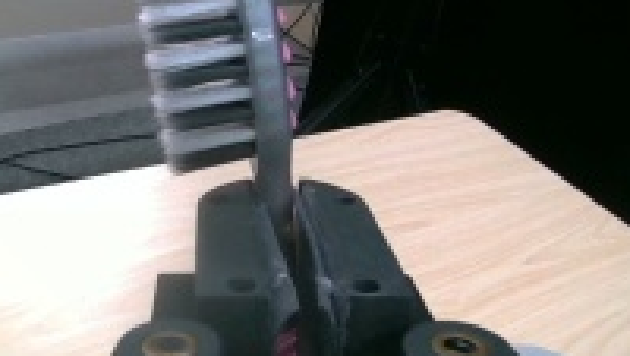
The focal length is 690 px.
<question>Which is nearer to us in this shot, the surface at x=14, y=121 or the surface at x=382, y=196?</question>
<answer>surface at x=382, y=196</answer>
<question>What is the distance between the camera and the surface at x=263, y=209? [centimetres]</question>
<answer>9.6</answer>
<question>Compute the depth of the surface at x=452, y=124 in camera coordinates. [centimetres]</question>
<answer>59.5</answer>
